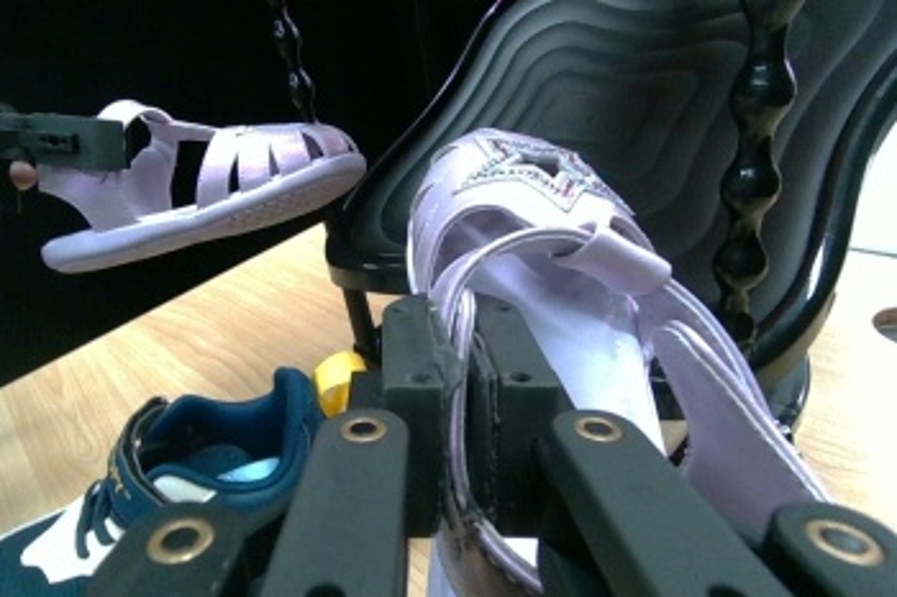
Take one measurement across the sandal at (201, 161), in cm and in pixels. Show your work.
Physical size ≈ 14.8 cm
Edges: (60, 197), (336, 128)
Size in the image = √((336 − 60)² + (197 − 128)²) = 284 px
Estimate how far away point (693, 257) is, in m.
0.245
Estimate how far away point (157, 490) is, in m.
0.238
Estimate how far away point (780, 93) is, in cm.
15.2
